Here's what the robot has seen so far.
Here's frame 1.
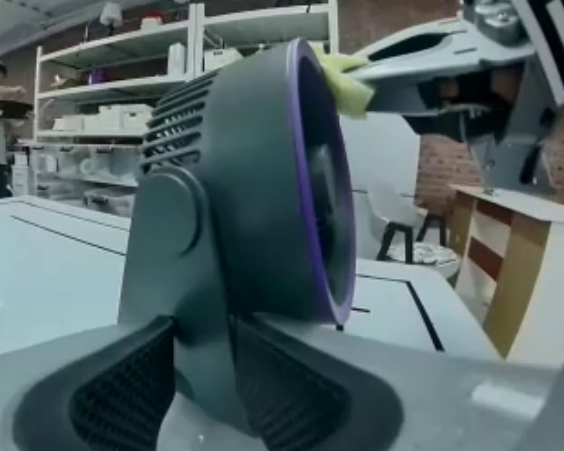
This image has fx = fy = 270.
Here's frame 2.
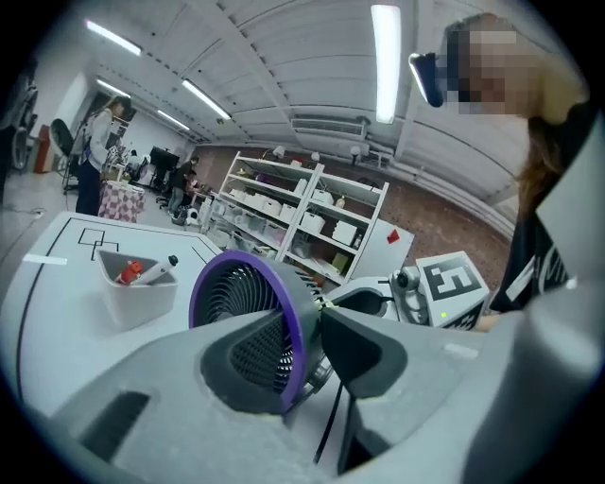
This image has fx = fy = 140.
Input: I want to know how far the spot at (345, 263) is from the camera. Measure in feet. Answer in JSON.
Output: {"result_ft": 6.6}
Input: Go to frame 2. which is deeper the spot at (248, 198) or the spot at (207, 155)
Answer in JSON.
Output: {"result": "spot at (207, 155)"}
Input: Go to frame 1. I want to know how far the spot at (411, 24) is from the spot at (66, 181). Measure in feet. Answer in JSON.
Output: {"result_ft": 11.8}
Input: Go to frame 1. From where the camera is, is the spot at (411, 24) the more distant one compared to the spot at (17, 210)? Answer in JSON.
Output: {"result": true}
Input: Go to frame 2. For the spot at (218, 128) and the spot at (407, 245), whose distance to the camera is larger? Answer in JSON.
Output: {"result": "spot at (218, 128)"}
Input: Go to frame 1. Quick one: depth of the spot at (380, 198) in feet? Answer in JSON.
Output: {"result_ft": 5.1}
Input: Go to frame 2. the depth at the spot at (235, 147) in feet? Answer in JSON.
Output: {"result_ft": 12.4}
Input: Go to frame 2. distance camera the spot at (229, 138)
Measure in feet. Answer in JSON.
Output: {"result_ft": 12.8}
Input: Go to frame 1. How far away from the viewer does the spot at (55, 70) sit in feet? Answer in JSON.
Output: {"result_ft": 7.1}
